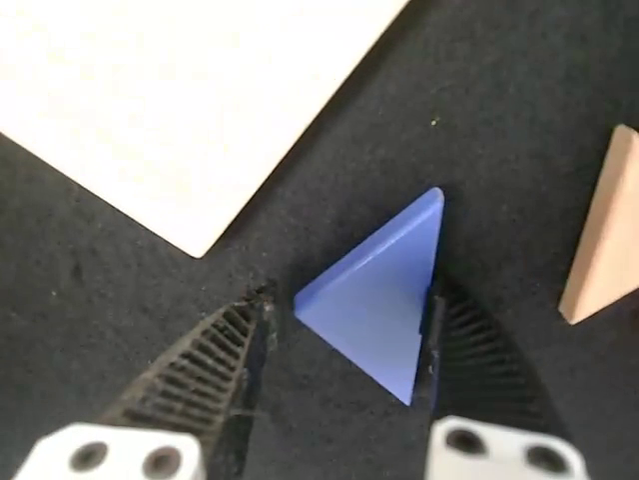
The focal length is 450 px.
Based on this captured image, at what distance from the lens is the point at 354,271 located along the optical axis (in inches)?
4.44

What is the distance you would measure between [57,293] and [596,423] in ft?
0.544

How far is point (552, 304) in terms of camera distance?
12.0cm

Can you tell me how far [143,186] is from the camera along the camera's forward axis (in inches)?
4.15

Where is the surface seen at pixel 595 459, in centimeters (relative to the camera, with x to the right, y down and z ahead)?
(9.0, 7.3, 15.1)

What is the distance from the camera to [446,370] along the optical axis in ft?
0.306

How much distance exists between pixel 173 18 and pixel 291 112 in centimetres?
2.9

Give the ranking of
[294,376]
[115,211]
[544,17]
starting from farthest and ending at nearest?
[294,376] > [115,211] > [544,17]

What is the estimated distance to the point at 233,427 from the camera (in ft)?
0.293

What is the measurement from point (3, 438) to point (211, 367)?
11.4cm

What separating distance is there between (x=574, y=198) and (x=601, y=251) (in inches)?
0.55

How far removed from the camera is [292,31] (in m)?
0.089

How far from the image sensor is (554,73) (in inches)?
3.63

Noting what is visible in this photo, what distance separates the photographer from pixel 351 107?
0.097 metres

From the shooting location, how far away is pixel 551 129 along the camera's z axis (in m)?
0.098

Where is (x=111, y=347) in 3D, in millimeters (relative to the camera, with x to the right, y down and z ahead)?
(-64, 32, 133)

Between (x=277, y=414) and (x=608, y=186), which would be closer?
(x=608, y=186)

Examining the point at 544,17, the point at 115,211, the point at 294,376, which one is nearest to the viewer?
the point at 544,17

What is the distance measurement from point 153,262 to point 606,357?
0.421ft

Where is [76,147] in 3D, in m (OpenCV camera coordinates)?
(-0.057, -0.021, 0.102)

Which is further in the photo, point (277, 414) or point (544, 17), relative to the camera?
point (277, 414)

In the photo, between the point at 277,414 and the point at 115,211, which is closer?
the point at 115,211

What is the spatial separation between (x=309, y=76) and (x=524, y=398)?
0.251 feet
